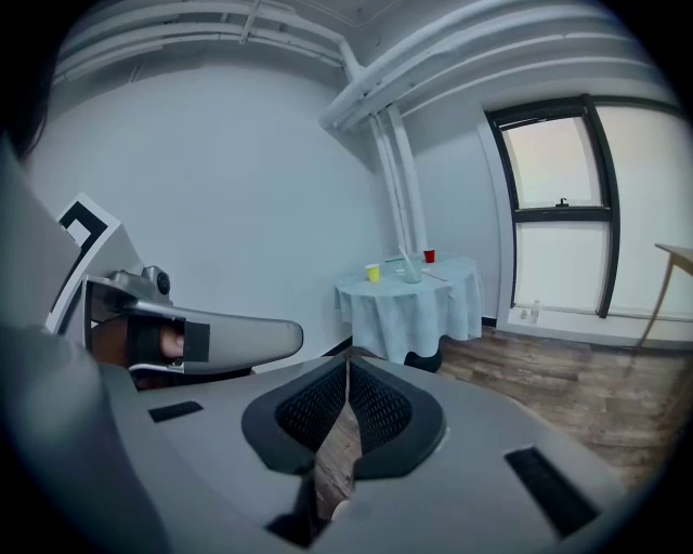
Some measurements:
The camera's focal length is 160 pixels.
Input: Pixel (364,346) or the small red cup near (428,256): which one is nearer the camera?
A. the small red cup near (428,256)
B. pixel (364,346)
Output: B
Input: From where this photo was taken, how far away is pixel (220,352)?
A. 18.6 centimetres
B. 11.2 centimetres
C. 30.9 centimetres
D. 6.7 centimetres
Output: D
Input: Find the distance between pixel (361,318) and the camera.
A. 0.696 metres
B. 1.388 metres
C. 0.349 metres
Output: A
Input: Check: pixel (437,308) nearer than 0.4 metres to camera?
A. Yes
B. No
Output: B
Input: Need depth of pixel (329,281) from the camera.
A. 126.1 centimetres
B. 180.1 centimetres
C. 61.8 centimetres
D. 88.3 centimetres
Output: A
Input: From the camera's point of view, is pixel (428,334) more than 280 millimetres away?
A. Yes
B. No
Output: A
